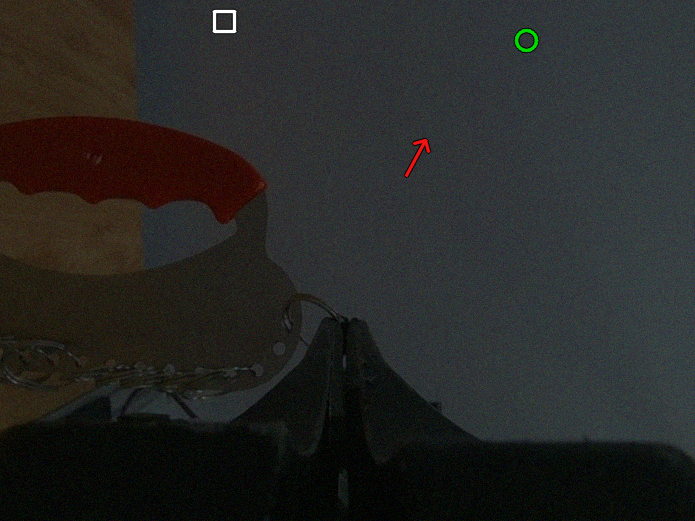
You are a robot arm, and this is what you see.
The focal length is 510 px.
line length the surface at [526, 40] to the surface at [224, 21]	490 mm
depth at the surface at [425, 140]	826 mm
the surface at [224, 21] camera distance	828 mm
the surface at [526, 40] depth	814 mm
